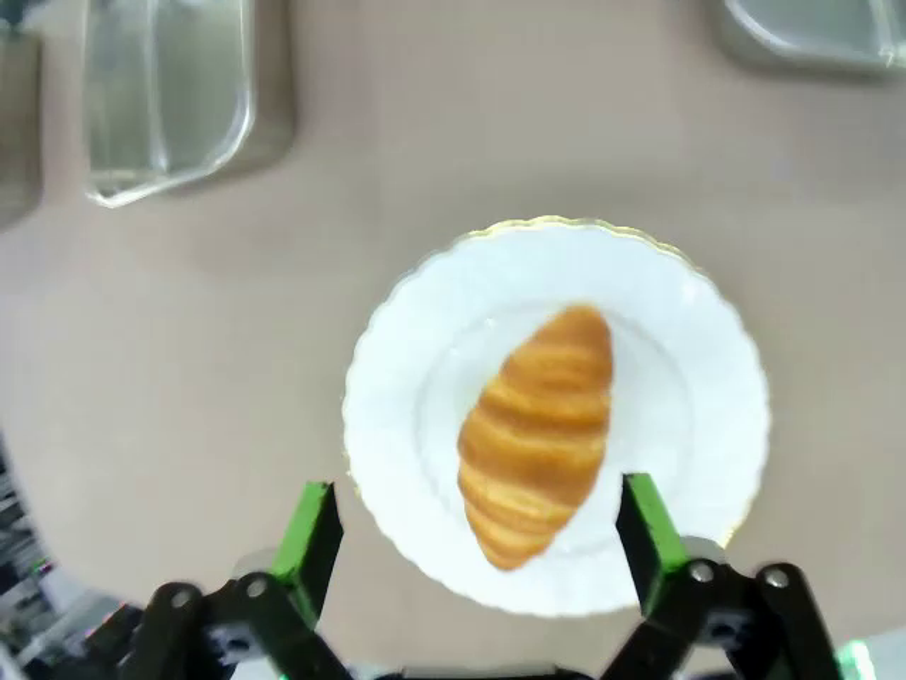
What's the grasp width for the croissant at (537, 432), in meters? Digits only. 0.066
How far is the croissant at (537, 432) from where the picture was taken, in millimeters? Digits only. 217
